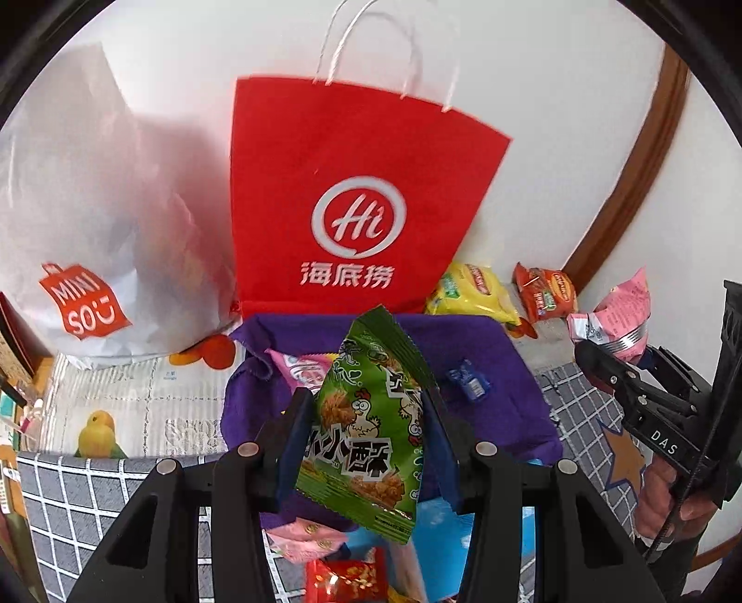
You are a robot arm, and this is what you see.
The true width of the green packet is 4.1 cm.
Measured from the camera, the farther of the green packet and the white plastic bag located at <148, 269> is the white plastic bag.
